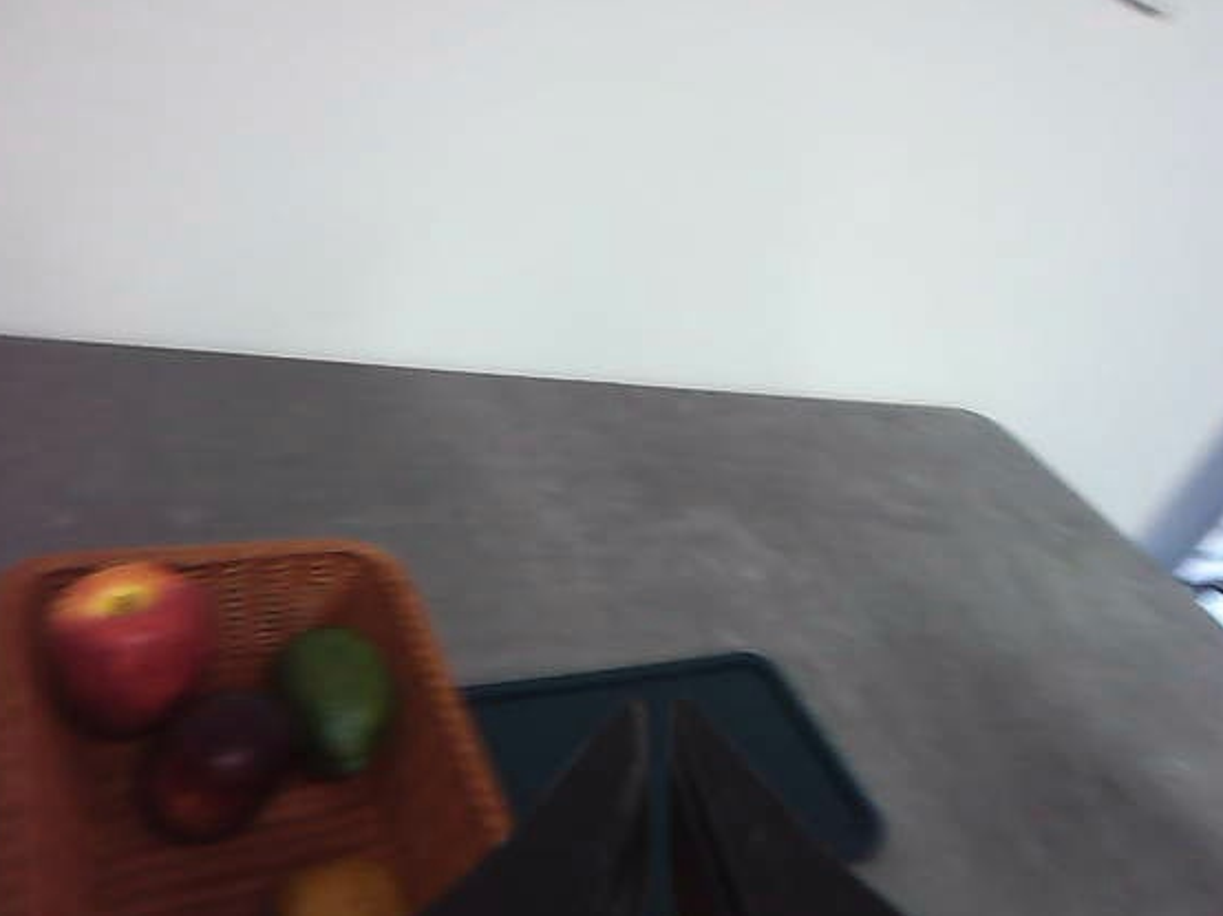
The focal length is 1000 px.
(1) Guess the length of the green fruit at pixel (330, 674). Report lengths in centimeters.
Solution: 7 cm.
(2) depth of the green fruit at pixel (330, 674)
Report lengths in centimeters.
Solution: 48 cm.
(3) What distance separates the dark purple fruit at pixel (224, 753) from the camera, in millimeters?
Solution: 429 mm.
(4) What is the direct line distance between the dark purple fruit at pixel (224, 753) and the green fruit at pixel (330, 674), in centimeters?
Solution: 7 cm.
